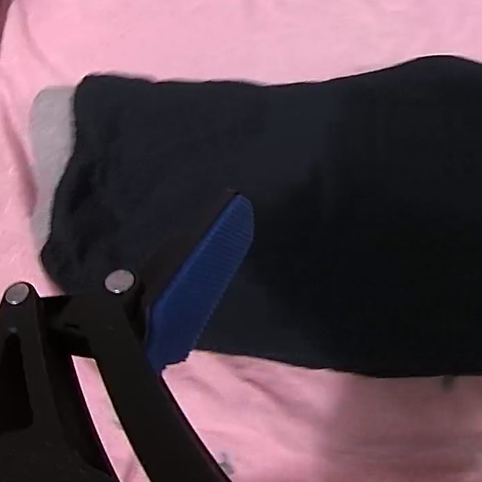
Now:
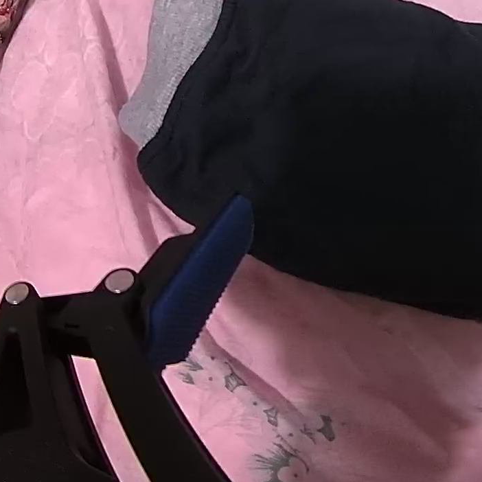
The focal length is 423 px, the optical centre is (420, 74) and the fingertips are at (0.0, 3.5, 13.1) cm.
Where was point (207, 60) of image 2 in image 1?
[69, 174]
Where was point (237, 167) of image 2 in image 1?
[103, 258]
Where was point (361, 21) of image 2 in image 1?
[182, 112]
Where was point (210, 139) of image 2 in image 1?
[81, 238]
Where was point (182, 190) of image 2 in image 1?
[71, 281]
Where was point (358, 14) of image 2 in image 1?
[180, 106]
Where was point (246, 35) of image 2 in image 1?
[91, 148]
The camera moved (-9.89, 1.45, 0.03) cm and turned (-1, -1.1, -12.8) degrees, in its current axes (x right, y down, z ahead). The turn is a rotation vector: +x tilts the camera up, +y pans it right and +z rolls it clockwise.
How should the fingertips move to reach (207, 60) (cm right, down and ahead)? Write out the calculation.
Same point in image 1: (69, 174)
Lens distortion: too large to triangulate
Depth by eye ≈ 16.6 cm
Right of the camera ≈ -9.2 cm
Down from the camera ≈ -0.6 cm
From the fingertips = (right, down, depth) − fingertips = (-9.2, -0.6, 16.6) − (0.0, 3.5, 13.1) = (-9.2, -4.1, 3.5) cm
Would the fingertips close on that exact spot? no
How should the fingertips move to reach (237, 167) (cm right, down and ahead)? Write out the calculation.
Same point in image 1: (103, 258)
Lens distortion: too large to triangulate
Depth by eye ≈ 15.8 cm
Right of the camera ≈ -7.4 cm
Down from the camera ≈ 3.8 cm
From the fingertips = (right, down, depth) − fingertips = (-7.4, 3.8, 15.8) − (0.0, 3.5, 13.1) = (-7.4, 0.3, 2.7) cm
Would the fingertips close on that exact spot? no
